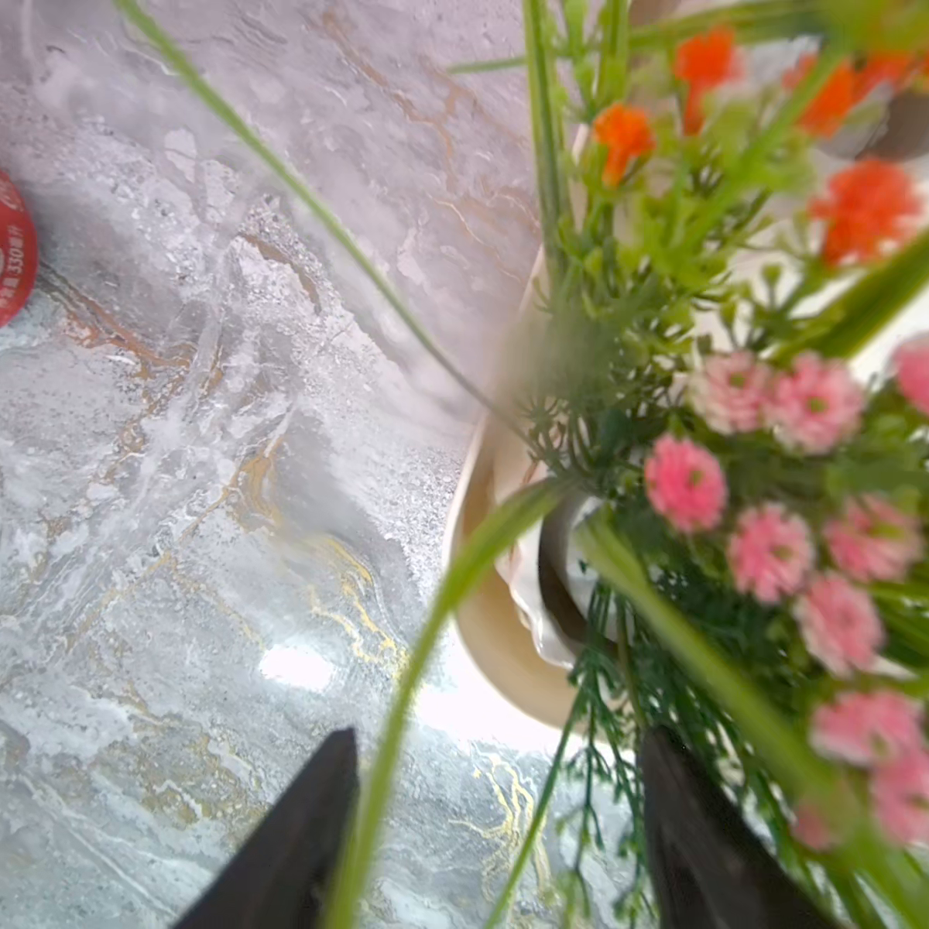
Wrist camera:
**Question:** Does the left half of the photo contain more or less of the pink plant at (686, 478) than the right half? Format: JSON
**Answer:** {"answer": "less"}

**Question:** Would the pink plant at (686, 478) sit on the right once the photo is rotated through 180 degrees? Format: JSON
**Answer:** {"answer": "no"}

